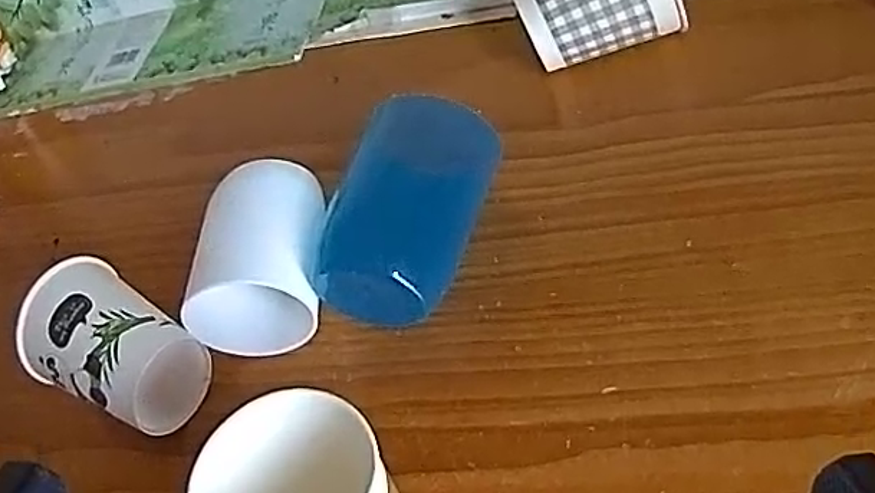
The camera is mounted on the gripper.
Question: To drag the white cup at 252,299 away from the blue cup at 403,214, should I pull it leftward in the picture?
Answer: yes

Question: If the arm picks up objects in order from the left of the image to the right, which does it grab first, the white cup at 252,299 or the blue cup at 403,214?
Answer: the white cup

